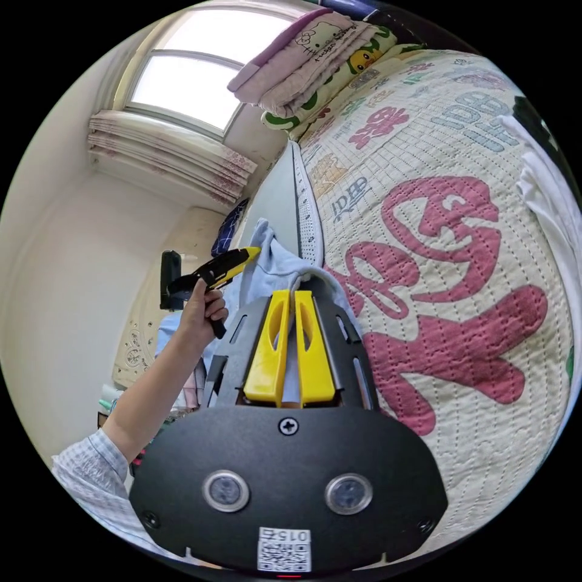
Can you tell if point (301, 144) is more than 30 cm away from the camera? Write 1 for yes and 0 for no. 1
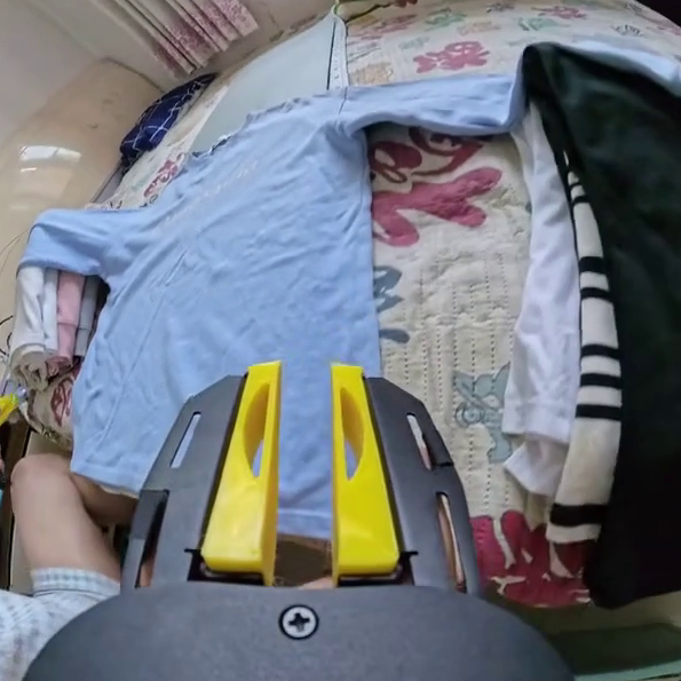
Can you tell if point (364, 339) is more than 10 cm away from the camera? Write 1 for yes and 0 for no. 1
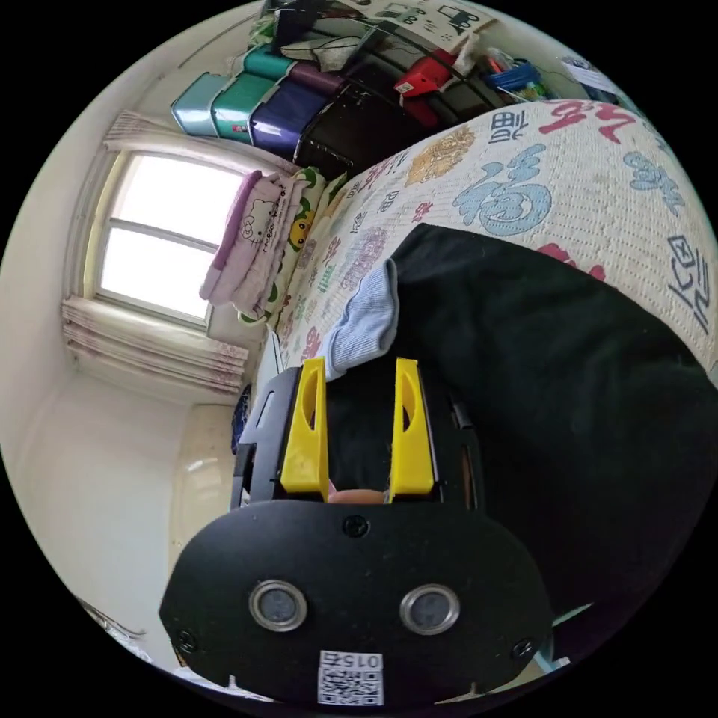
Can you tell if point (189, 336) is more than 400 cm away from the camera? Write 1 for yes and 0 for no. 0
